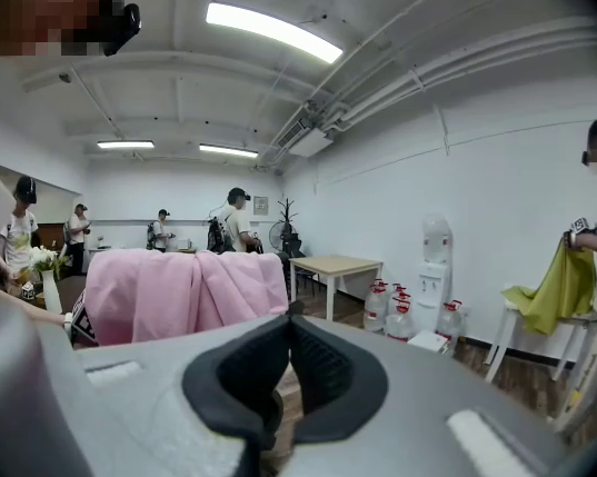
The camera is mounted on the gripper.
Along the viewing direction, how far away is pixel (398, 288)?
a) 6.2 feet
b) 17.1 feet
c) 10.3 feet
a)
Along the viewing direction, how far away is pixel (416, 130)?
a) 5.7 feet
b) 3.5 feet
a)
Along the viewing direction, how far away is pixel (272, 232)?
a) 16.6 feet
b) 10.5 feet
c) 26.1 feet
a)
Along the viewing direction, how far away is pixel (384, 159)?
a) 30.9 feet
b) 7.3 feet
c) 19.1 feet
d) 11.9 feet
b)
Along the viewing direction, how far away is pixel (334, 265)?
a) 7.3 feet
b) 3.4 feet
a)
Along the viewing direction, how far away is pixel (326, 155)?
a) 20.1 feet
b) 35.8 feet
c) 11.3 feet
c)
